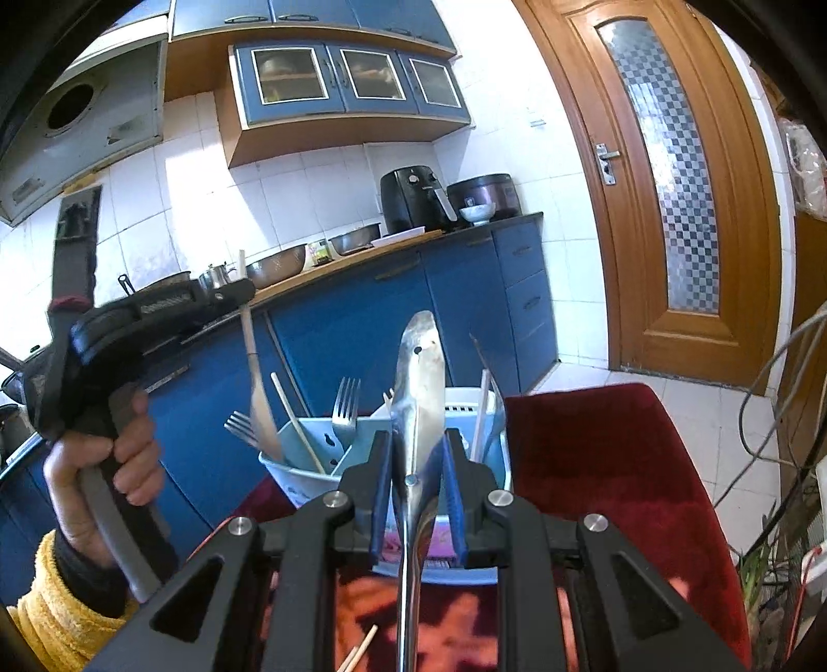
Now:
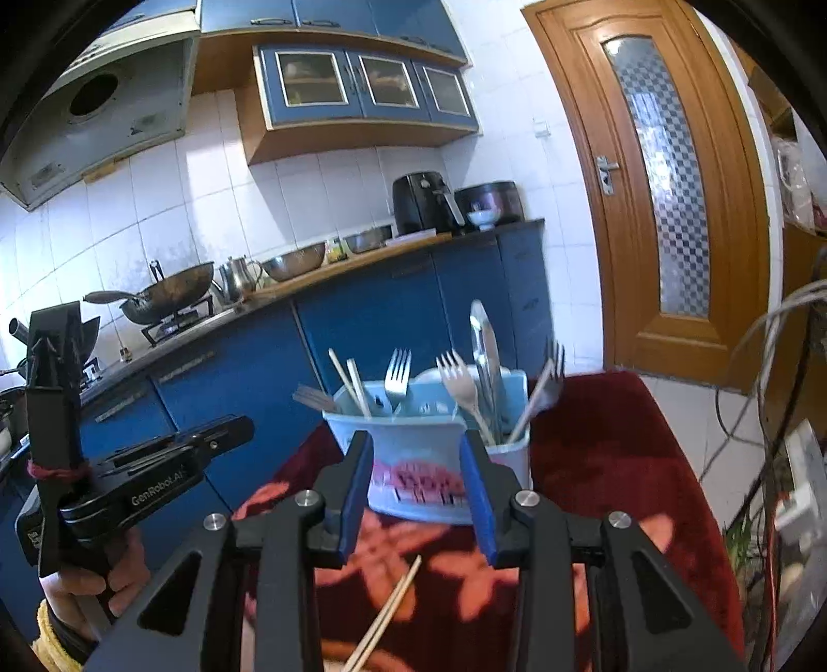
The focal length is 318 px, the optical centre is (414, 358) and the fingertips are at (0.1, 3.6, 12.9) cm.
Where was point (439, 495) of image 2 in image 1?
[397, 556]
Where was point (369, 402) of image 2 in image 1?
[313, 443]
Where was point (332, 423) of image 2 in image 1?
[270, 468]
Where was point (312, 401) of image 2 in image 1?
[251, 439]
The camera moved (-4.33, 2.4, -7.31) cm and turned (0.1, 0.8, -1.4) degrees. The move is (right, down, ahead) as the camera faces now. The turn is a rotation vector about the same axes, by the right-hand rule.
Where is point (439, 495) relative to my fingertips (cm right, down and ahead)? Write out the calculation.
Same point in image 1: (397, 556)
Lens distortion: too large to triangulate
Depth ≈ 29.4 cm
Right of the camera ≈ 2.4 cm
Down from the camera ≈ 13.6 cm
From the fingertips = (right, down, depth) − fingertips = (2.4, 13.6, 29.4) − (0.1, 3.6, 12.9) = (2.3, 10.0, 16.5) cm
Would the fingertips close on that exact spot? no
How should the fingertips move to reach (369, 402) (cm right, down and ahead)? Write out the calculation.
Same point in image 1: (313, 443)
Lens distortion: small
Corrected for the turn = (313, 443) rotated by (-0.1, -0.8, 1.4) degrees = (306, 441)
Shift in x = 306 − 369 = -63 px
Pixels from centre = 306 − 414 = -108 px
Depth = (focal length × move right − pixels from centre × move ahead) / shift = (318 × (-4.33) − (-108) × (-7.31)) / (-63) = (-1376.94 − 789.48) / (-63) = -2166.42 / (-63) = 34.4 cm
Right of the camera = (x − centre x) × depth / focal length = (369 − 414) × 34.4 / 318 = -4.9 cm
Down from the camera = (y − centre y) × depth / focal length = (402 − 358) × 34.4 / 318 = 4.8 cm
From the fingertips = (right, down, depth) − fingertips = (-4.9, 4.8, 34.4) − (0.1, 3.6, 12.9) = (-5.0, 1.2, 21.5) cm
Would the fingertips close on that exact spot? no
